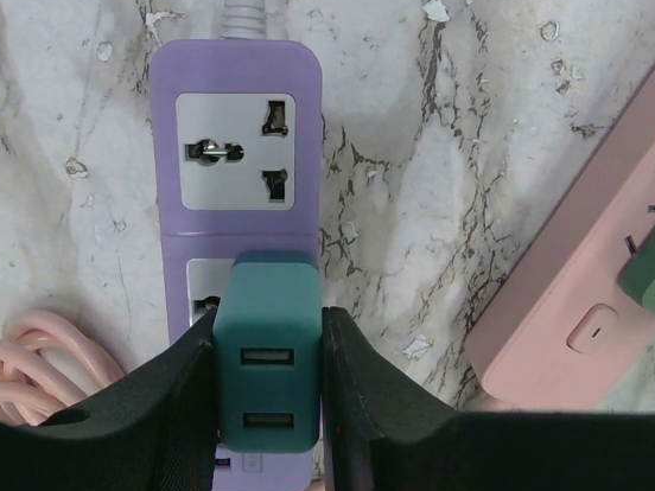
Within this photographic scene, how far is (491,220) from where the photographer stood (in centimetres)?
19.1

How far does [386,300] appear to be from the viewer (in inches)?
7.84

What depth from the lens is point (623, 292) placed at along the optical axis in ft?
0.56

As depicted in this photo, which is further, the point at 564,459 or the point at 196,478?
the point at 196,478

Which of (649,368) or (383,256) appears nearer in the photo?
(383,256)

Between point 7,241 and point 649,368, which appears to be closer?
point 7,241

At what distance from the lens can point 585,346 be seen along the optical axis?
175 millimetres

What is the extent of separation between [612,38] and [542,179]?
4.9cm

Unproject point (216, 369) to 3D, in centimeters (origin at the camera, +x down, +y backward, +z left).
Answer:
(2.6, -10.8, 2.4)

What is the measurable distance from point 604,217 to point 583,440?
14.8cm

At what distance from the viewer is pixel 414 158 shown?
18.2 cm

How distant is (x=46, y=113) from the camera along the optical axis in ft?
0.56

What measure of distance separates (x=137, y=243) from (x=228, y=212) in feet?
0.19

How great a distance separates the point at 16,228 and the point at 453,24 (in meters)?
0.17

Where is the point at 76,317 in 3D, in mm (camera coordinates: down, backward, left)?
(28, -195, 99)

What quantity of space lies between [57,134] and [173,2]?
6.0 centimetres

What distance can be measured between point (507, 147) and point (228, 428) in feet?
0.43

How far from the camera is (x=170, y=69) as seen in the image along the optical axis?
138 mm

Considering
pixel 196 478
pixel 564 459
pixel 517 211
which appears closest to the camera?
pixel 564 459

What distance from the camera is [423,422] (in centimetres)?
7.1

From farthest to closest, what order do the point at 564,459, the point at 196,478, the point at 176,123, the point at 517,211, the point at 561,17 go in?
the point at 517,211
the point at 561,17
the point at 176,123
the point at 196,478
the point at 564,459

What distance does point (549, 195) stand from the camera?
0.620 ft

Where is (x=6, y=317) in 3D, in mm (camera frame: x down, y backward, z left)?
(28, -194, 126)
